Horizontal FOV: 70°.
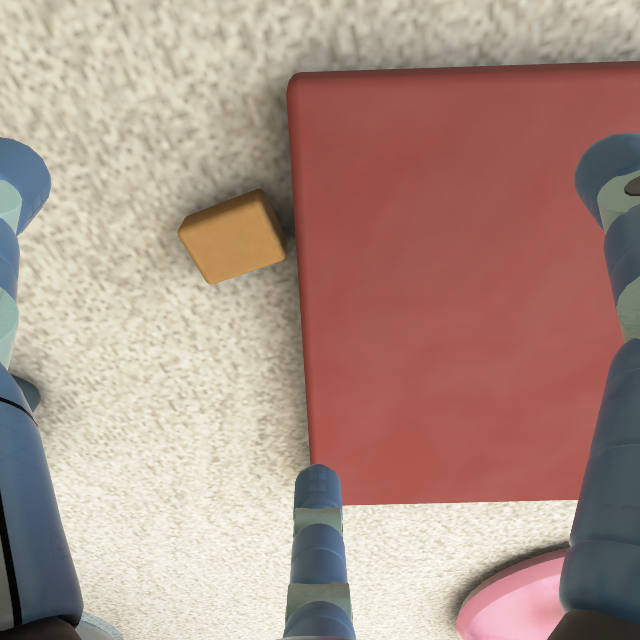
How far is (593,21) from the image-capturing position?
0.167 m

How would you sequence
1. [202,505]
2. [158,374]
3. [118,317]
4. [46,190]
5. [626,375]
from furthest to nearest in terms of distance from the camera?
1. [202,505]
2. [158,374]
3. [118,317]
4. [46,190]
5. [626,375]

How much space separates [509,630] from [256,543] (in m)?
0.298

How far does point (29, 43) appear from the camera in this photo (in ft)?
0.555

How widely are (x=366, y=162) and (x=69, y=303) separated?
168 mm

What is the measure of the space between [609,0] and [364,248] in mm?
122

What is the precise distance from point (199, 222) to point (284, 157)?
0.045 metres

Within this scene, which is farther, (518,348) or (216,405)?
(216,405)

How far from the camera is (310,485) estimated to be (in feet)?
0.564

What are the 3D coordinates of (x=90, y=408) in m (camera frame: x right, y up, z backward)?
(-0.141, -0.054, -0.282)

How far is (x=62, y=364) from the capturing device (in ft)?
0.857

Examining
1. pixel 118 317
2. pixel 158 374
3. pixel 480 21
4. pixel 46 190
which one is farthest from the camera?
pixel 158 374

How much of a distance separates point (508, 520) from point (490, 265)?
253 mm

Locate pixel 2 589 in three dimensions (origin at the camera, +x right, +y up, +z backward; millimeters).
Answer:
(-31, -27, -46)

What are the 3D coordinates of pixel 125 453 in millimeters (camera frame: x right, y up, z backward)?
(-131, -90, -308)

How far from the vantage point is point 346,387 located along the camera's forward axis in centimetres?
24.3

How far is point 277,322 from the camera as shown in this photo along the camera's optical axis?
0.804ft

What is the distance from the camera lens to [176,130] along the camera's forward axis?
7.38 inches

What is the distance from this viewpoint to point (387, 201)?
0.183 metres

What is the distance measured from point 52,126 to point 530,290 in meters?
0.215

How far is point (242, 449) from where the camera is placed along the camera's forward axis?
30.7 centimetres

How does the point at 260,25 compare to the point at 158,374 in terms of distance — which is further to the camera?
the point at 158,374

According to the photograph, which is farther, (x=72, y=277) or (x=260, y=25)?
(x=72, y=277)
